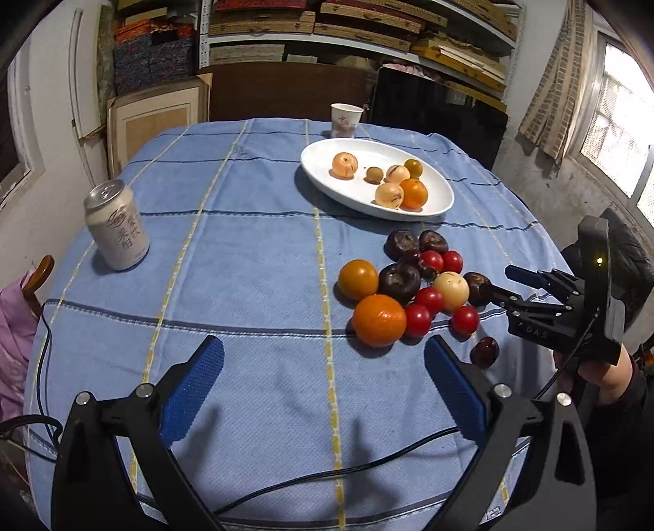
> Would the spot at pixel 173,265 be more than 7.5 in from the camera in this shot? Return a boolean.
true
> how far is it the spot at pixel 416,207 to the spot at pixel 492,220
20 cm
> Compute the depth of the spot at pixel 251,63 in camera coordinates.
91 cm
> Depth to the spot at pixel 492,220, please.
39 cm
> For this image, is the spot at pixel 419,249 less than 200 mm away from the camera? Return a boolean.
false
